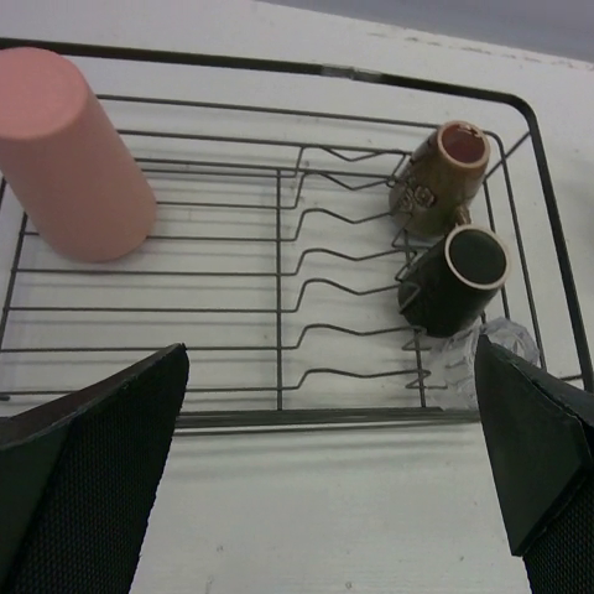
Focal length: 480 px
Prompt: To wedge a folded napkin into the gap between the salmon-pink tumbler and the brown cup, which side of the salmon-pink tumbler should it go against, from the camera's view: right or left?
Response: right

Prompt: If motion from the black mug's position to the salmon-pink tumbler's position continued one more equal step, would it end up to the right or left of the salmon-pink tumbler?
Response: left

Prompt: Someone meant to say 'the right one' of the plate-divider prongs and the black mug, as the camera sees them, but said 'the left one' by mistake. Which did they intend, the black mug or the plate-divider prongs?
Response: the black mug

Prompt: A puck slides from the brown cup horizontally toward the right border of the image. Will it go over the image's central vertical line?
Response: no

